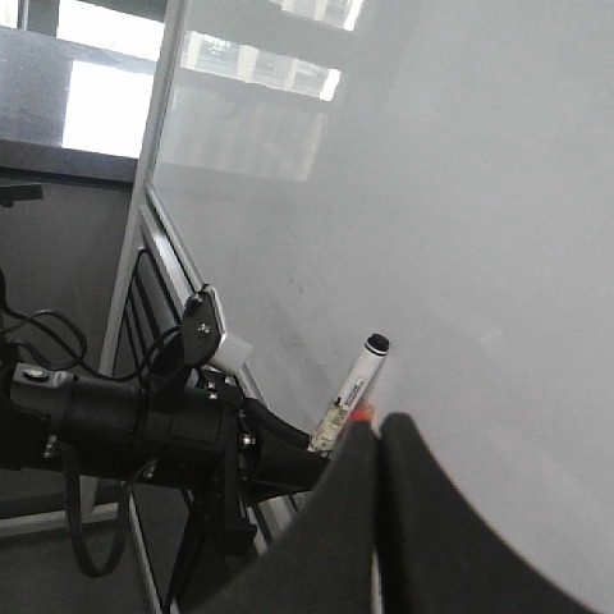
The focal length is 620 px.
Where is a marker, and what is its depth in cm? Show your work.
Location: (376, 346)
Edges: (316, 451), (382, 336)
Span in pixels = √((382 - 316)² + (451 - 336)²) = 133 px
Actual span ≈ 9.3 cm
Distance = focal length × actual span / span in pixels = 620 × 9.3 / 133 = 43.4 cm
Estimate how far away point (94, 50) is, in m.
1.40
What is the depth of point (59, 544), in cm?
133.6
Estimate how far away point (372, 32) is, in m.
0.45
